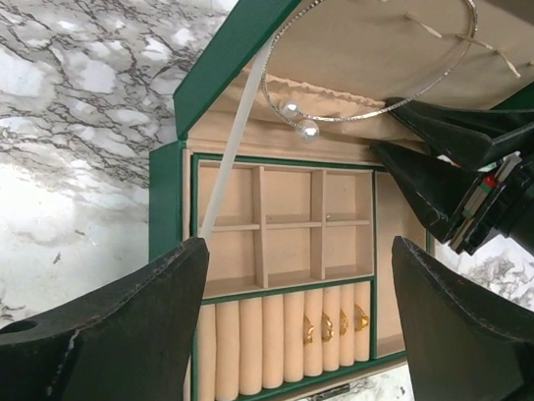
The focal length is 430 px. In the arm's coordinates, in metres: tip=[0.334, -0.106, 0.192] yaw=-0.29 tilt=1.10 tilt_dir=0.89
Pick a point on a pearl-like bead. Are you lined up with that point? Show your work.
Pearl-like bead: at (307, 131)
Where the gripper would land if lowered straight down: (151, 241)
Gap right in the image ~ 0.068 m
Gap up in the image ~ 0.068 m
Image right, in the arm's axes = (cos(yaw), sin(yaw)) = (cos(-0.29), sin(-0.29)) = (0.958, -0.286)
Image up, in the arm's axes = (-sin(yaw), cos(yaw)) = (0.286, 0.958)
Move = gap right * image right + gap up * image up = 0.068 * (0.958, -0.286) + 0.068 * (0.286, 0.958) = (0.085, 0.046) m
Goal = tip + move = (0.334, -0.106) + (0.085, 0.046) = (0.419, -0.060) m
Distance to move = sqrt(0.085**2 + 0.046**2) = 0.097 m
Lined up (within 0.02 m)? 0.097 >= 0.02, so no
